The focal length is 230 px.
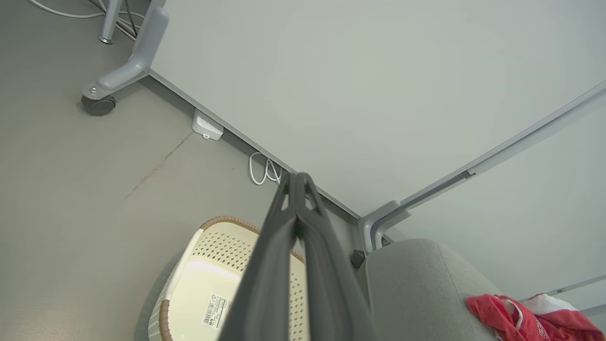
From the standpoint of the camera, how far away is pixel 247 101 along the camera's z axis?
679 millimetres

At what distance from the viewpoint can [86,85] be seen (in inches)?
19.62

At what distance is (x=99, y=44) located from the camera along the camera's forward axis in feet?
2.20

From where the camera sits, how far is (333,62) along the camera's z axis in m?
0.60

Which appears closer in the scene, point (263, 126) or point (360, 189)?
point (263, 126)

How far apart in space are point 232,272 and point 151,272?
0.16 m

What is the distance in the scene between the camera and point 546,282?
113.4 centimetres

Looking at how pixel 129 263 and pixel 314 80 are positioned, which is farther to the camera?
pixel 314 80

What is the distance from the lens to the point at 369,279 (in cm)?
66.9

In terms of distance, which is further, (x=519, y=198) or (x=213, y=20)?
(x=519, y=198)

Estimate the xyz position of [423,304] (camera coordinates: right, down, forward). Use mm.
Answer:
(279, 326, 518)

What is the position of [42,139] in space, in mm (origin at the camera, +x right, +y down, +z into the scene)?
(-518, -47, 435)

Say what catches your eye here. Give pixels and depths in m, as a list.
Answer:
- seat [416, 284]: 0.558 m
- basket [222, 246]: 0.489 m

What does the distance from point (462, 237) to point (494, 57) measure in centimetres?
75.3

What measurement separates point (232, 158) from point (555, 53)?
3.047ft

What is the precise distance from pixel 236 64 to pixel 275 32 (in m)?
0.14

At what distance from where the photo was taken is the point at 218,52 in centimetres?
60.1

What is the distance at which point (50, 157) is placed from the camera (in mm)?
429
